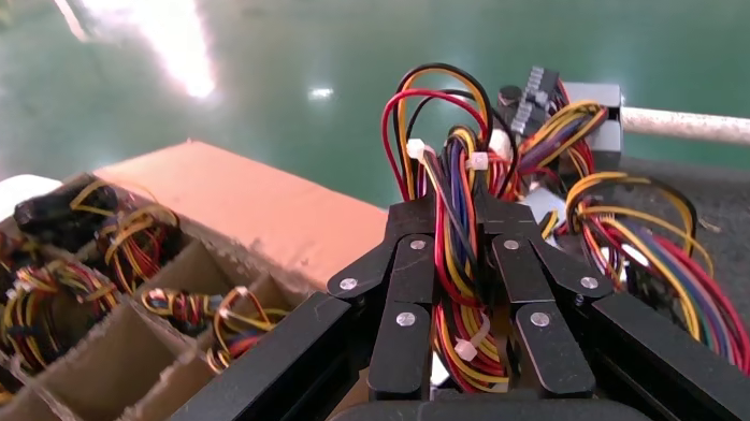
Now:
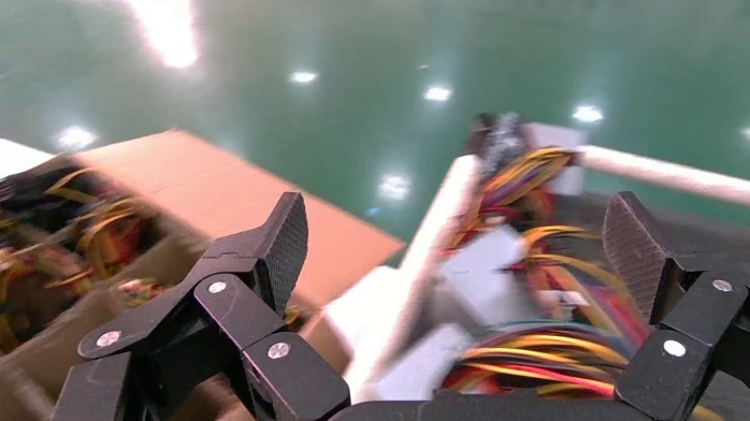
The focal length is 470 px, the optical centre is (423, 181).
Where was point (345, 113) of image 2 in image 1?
[362, 114]
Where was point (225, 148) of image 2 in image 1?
[245, 156]
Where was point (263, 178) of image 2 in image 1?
[287, 179]
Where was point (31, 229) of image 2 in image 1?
[53, 250]
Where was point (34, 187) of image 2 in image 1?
[53, 206]
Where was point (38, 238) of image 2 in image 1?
[60, 258]
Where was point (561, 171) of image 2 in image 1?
[598, 125]
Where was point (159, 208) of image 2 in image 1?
[180, 216]
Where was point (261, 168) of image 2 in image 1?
[285, 172]
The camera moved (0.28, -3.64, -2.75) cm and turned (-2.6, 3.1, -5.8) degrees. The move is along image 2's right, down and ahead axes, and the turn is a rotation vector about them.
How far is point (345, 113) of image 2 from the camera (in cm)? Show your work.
Same point in image 1: (362, 114)
Lens distortion: small
Corrected for the turn = (362, 114) rotated by (2.6, -3.1, 5.8) degrees = (344, 84)
Parallax in y = 84 - 113 = -29 px
Pixels from centre = 84 - 181 = -97 px
Depth = (focal length · move down - pixels from centre · move ahead) / parallax = (470 · (-3.64) - (-97) · (-2.75)) / (-29) = (-1710.8 - 266.75) / (-29) = -1977.55 / (-29) = 68.2 cm
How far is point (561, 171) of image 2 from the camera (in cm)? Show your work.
Same point in image 1: (598, 125)
Lens distortion: small
Corrected for the turn = (598, 125) rotated by (2.6, -3.1, 5.8) degrees = (576, 121)
Parallax in y = 121 - 171 = -50 px
Pixels from centre = 121 - 181 = -60 px
Depth = (focal length · move down - pixels from centre · move ahead) / parallax = (470 · (-3.64) - (-60) · (-2.75)) / (-50) = (-1710.8 - 165) / (-50) = -1875.8 / (-50) = 37.5 cm
